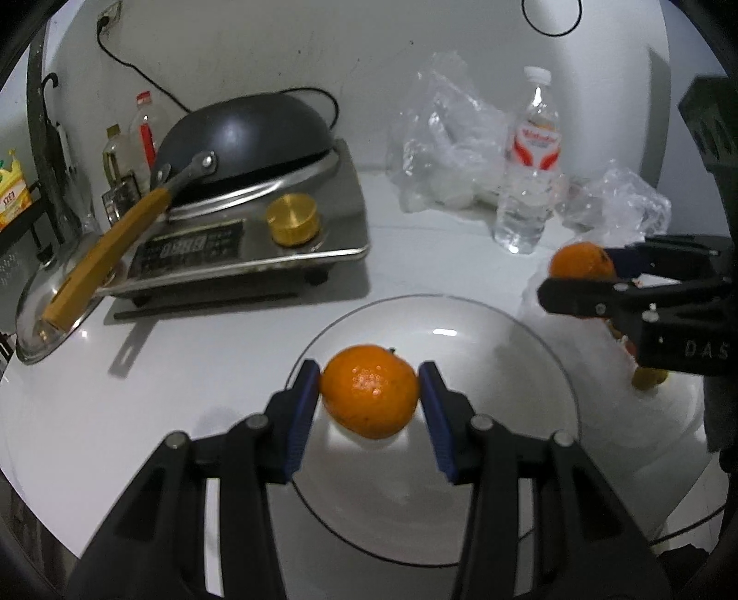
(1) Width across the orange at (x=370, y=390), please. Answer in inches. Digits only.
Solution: 1.6
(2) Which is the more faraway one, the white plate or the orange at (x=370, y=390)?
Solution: white plate
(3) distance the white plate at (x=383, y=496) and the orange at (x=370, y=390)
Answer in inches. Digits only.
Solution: 2.9
